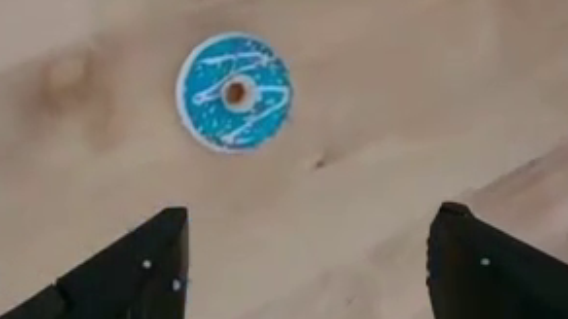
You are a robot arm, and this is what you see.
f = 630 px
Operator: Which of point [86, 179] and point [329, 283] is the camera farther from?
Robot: point [329, 283]
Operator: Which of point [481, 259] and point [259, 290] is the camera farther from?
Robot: point [259, 290]
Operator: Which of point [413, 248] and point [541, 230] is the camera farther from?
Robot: point [541, 230]
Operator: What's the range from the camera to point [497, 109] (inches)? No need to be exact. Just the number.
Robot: 13
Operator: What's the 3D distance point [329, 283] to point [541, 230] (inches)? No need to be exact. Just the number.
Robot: 5
